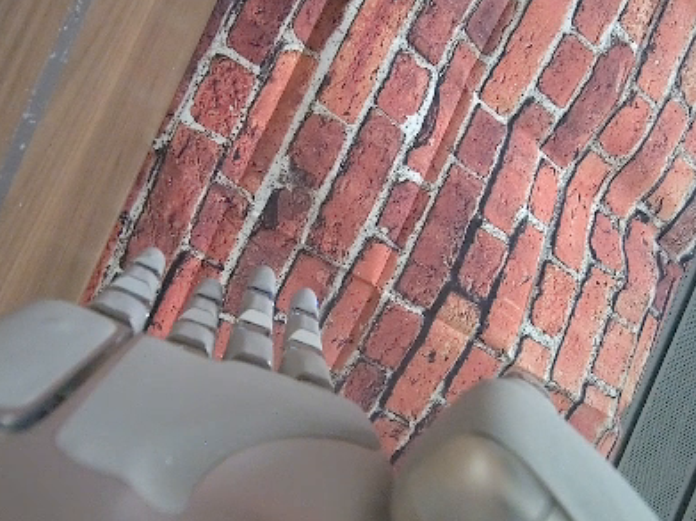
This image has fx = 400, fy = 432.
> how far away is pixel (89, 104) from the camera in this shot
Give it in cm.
It's roughly 27.0 cm from the lens.
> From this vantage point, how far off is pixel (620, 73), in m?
Roughly 0.655 m.
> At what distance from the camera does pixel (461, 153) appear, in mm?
I'd say 583 mm.
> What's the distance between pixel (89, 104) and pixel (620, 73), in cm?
Somewhere around 72.1 cm.
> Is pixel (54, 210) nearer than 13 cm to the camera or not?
no
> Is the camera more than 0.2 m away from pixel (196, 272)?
yes
